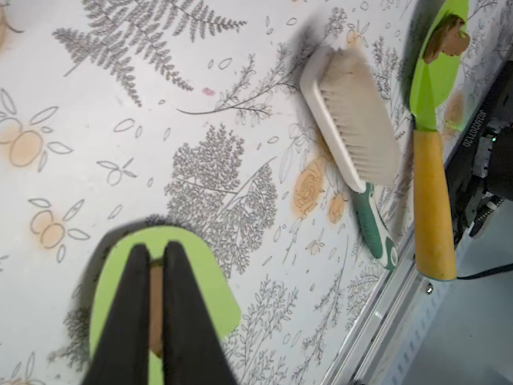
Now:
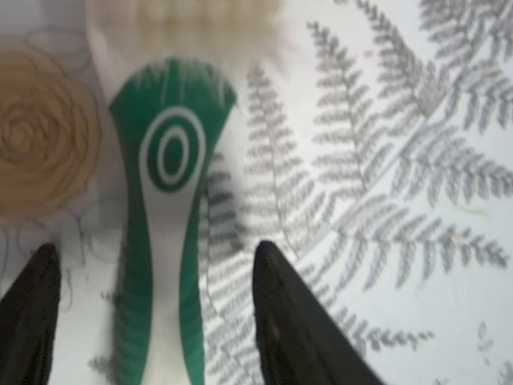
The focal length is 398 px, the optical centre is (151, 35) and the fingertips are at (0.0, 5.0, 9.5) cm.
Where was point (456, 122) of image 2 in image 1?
out of view
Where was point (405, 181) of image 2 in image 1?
out of view
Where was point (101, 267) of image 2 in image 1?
out of view
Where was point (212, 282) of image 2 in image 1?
out of view
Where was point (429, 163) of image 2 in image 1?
out of view
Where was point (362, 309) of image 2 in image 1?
[211, 2]
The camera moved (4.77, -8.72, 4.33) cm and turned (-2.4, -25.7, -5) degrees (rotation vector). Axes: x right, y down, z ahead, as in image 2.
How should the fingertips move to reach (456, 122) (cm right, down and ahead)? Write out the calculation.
Match in image 1: out of view, so can't triangulate
Depth ≈ 10.3 cm
Right of the camera ≈ 7.9 cm
Down from the camera ≈ 2.1 cm
Offset = (right, down, depth) − fingertips = (7.9, 2.1, 10.3) − (0.0, 5.0, 9.5) = (7.9, -2.9, 0.8) cm
Would the fingertips close on that exact spot? no
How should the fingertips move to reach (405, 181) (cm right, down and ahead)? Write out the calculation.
Match in image 1: out of view, so can't triangulate
Depth ≈ 10.4 cm
Right of the camera ≈ 6.7 cm
Down from the camera ≈ 3.6 cm
Offset = (right, down, depth) − fingertips = (6.7, 3.6, 10.4) − (0.0, 5.0, 9.5) = (6.7, -1.4, 0.9) cm
Would the fingertips close on that exact spot? no
